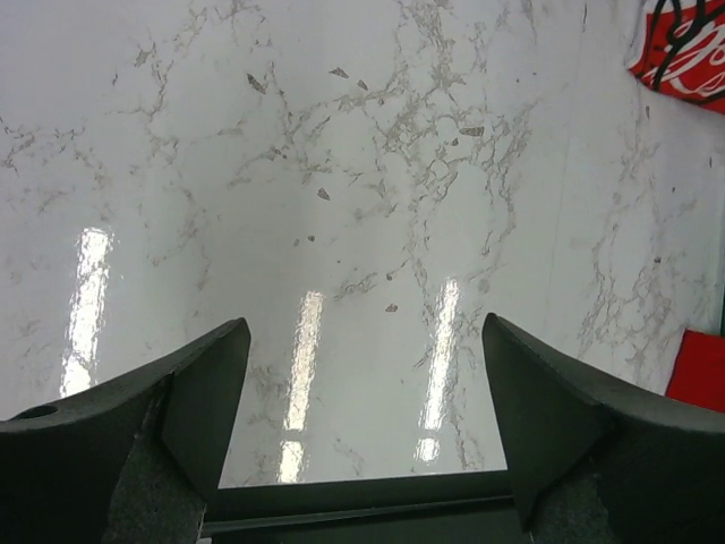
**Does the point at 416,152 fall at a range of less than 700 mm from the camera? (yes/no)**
yes

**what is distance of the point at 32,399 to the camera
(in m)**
0.259 m

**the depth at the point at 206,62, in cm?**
29.0 cm

